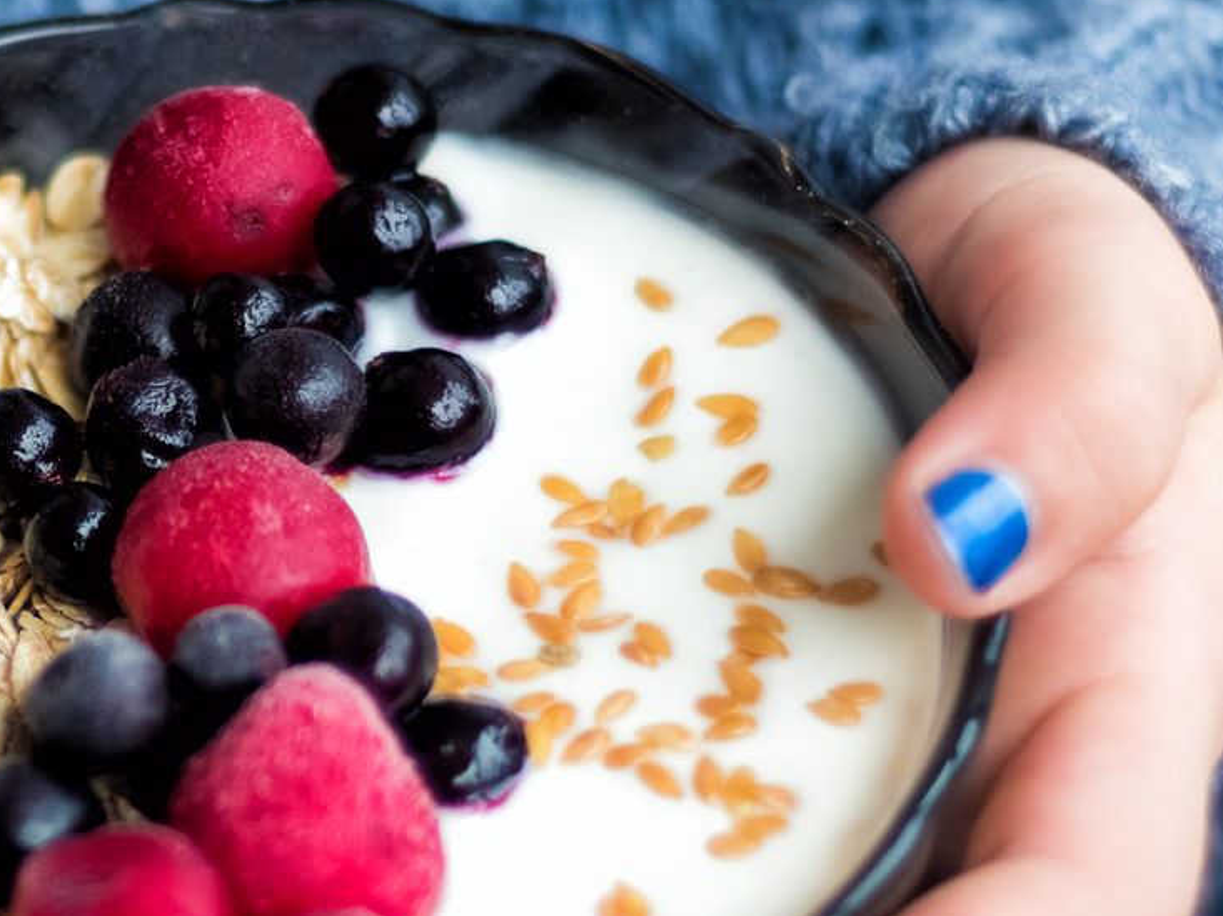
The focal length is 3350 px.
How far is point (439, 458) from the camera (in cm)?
35.2
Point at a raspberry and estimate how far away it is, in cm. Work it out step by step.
Pixel: (314, 808)
Edges: (221, 733), (434, 905)
Apparent size = sqrt((434 - 221)**2 + (905 - 733)**2) = 274 px
True size ~ 2.5 cm
Distance from the camera = focal length * true size / apparent size = 3350 * 2.5 / 274 = 30.6 cm
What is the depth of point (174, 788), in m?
0.321
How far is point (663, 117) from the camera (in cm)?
37.3
